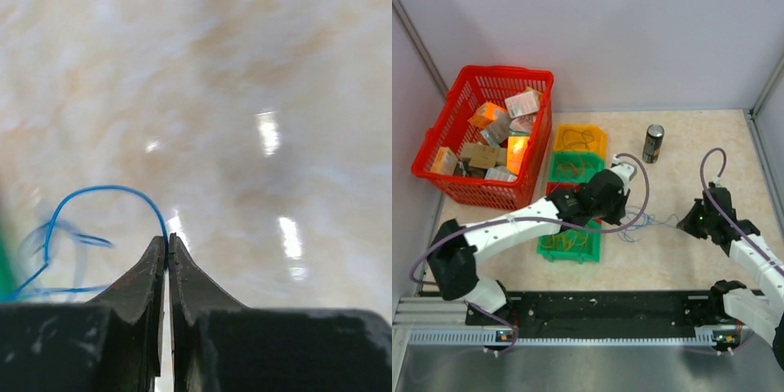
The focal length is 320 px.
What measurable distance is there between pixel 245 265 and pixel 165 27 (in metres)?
0.154

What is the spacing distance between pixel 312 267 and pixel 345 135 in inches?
3.01

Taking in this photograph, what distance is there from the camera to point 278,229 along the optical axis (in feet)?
0.631

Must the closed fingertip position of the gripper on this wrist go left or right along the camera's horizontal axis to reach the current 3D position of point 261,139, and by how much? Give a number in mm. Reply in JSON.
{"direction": "right", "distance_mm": 49}

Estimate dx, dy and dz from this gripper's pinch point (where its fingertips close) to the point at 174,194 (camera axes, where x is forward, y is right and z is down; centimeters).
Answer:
(6.7, -0.2, -2.2)

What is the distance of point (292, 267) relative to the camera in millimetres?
195

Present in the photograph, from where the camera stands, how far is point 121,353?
36 mm

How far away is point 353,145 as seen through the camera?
0.541 ft

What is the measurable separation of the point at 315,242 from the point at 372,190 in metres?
0.041

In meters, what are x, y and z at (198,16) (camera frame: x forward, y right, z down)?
(0.177, 0.001, -0.099)

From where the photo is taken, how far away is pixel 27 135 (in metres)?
0.256

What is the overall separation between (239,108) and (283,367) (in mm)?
166

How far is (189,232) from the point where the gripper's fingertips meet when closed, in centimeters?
7.0

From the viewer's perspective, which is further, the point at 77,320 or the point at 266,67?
the point at 266,67

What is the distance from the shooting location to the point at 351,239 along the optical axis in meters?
0.177

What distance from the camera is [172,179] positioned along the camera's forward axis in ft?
0.696

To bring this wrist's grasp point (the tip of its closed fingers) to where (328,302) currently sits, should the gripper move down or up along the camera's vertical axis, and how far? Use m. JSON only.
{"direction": "down", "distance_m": 0.042}

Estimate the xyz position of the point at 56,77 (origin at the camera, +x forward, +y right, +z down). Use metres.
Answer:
(0.228, -0.102, -0.087)

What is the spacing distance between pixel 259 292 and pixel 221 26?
0.160 m

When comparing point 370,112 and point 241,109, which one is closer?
point 370,112

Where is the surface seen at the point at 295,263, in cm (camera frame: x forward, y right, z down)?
(19.4, 5.9, 4.0)

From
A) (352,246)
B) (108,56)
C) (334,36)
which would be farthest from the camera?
(108,56)

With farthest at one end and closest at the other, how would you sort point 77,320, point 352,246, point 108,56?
point 108,56 → point 352,246 → point 77,320

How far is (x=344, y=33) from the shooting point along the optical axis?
0.154 m

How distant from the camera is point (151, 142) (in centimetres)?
21.1

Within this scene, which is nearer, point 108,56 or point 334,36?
point 334,36

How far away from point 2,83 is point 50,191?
0.315 feet
